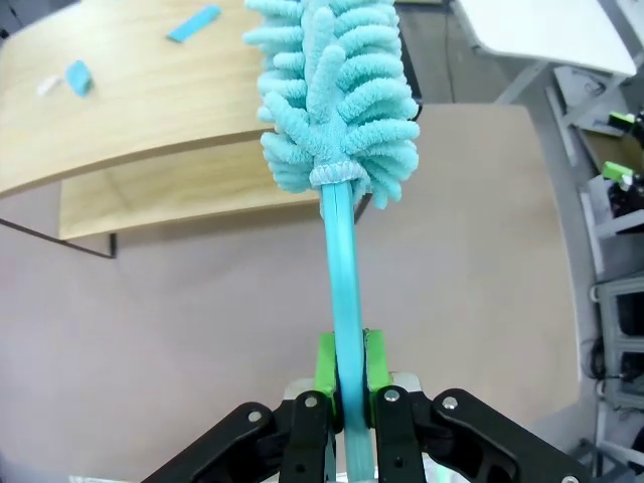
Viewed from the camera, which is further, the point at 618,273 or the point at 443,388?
the point at 618,273

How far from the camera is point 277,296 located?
1.799ft

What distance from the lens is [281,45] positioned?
4.50 inches

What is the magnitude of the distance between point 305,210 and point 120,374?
0.410 m

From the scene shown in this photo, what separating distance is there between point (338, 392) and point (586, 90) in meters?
2.233

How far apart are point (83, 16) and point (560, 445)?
2198 millimetres

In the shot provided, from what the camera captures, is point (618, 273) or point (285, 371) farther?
point (618, 273)

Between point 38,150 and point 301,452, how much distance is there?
0.288 m

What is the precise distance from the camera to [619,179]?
331 mm

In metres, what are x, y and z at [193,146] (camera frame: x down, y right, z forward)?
(-0.069, -0.089, 0.230)

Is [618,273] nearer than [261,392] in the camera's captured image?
No

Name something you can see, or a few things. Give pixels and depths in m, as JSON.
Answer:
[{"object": "teal fluffy duster", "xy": [332, 91], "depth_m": 0.106}]

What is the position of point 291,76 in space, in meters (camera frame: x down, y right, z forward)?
(-0.058, -0.012, 0.115)

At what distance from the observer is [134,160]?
0.230 meters

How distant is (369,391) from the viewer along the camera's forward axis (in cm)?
11.9

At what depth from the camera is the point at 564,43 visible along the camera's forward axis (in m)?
0.687

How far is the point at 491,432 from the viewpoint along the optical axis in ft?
0.269

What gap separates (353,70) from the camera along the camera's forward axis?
0.349ft
